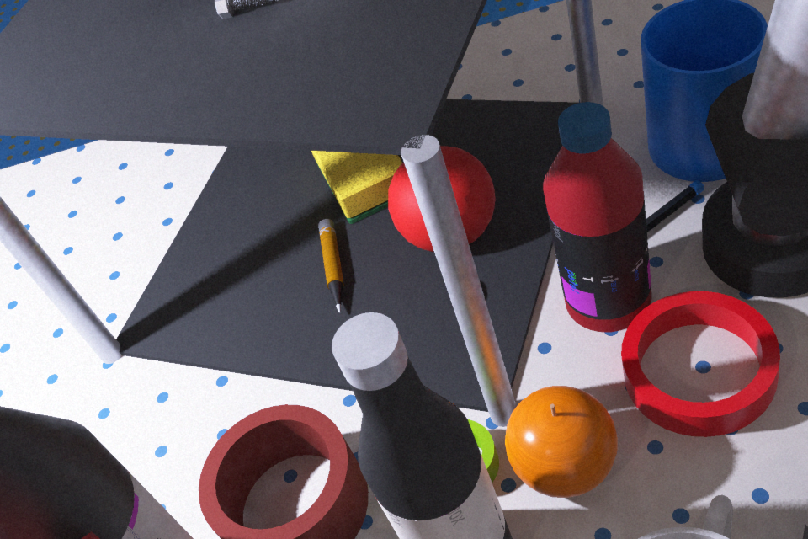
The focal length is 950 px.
3D dist the pencil at (674, 205) to the bottle at (414, 441): 0.353 m
depth gap pixel (736, 34) vs pixel (230, 108): 0.192 m
pixel (56, 448) depth from viewpoint: 0.446 m
depth of pixel (402, 229): 0.710 m
sensor-to-pencil at (674, 205) distance: 0.711 m
depth to pixel (698, 65): 0.746 m
lens-to-bottle at (414, 441) distance: 0.447 m
